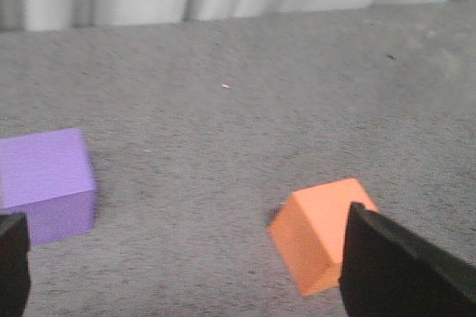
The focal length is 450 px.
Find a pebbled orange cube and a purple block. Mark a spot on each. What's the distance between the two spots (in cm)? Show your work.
Pebbled orange cube: at (307, 230), depth ≈ 33.9 cm
Purple block: at (46, 179), depth ≈ 31.8 cm
Gap in the image plane ≈ 19.1 cm
Depth gap = 33.9 − 31.8 = 2.1 cm
Total distance = √(gap in the image plane² + depth gap²) = √(19.1² + 2.1²) = 19.2 cm
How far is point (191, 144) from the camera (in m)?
0.443
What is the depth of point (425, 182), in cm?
46.2
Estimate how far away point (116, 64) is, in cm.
50.1
